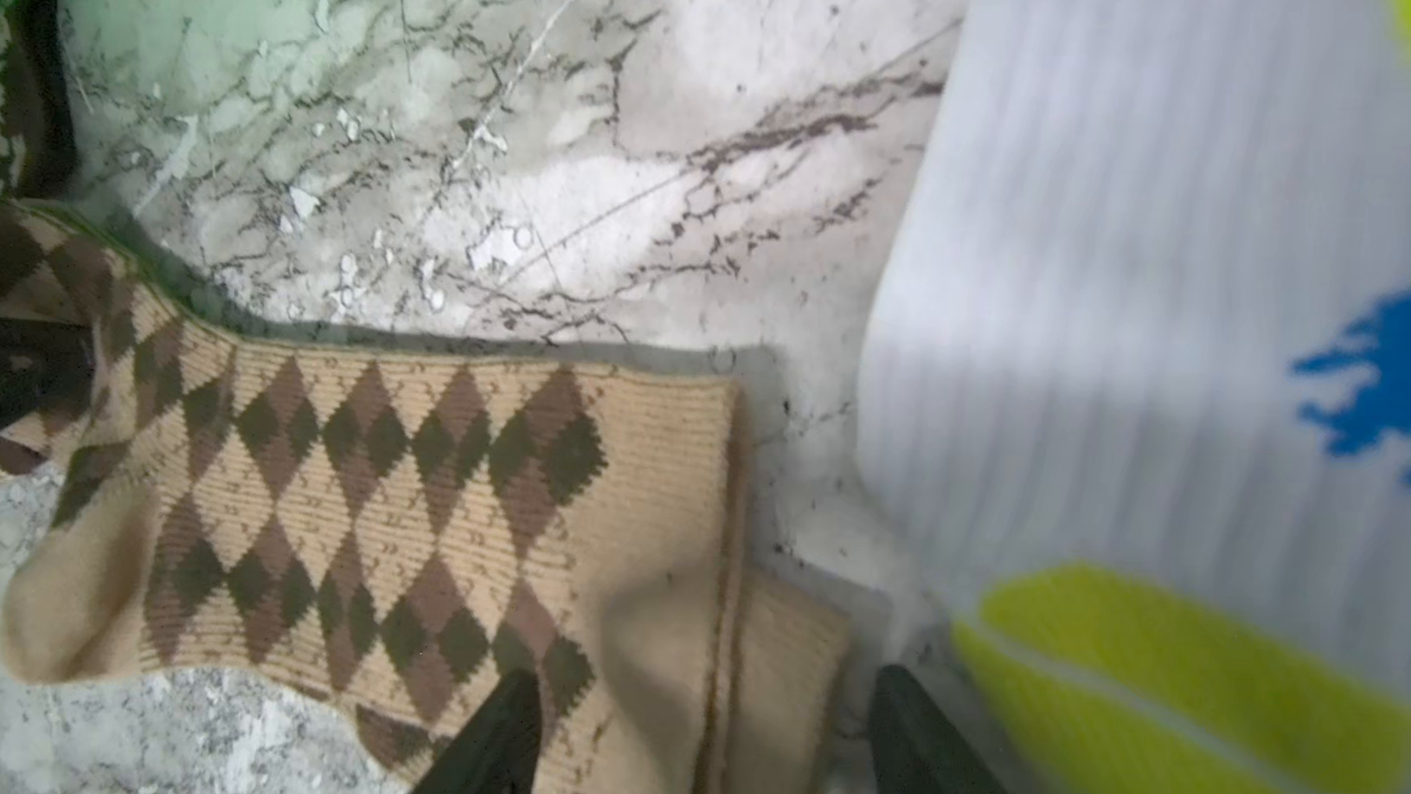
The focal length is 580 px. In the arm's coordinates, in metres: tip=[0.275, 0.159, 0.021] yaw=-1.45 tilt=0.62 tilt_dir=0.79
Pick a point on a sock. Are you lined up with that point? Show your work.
Sock: pixel (384, 528)
Going straight down, the gripper lands at: (728, 685)
Offset right in the picture ≈ -0.089 m
Offset up in the picture ≈ 0.018 m
Picture right, in the arm's axes = (cos(yaw), sin(yaw)) = (cos(-1.45), sin(-1.45)) = (0.121, -0.993)
Picture up, in the arm's axes = (-sin(yaw), cos(yaw)) = (0.993, 0.121)
Move = offset right * picture right + offset up * picture up = -0.089 * (0.121, -0.993) + 0.018 * (0.993, 0.121) = (0.007, 0.091) m
New position = tip + move = (0.275, 0.159) + (0.007, 0.091) = (0.282, 0.250) m
Length of the move = sqrt(0.007^2 + 0.091^2) = 0.091 m
Lined up (within 0.02 m)? 0.091 >= 0.02, so no
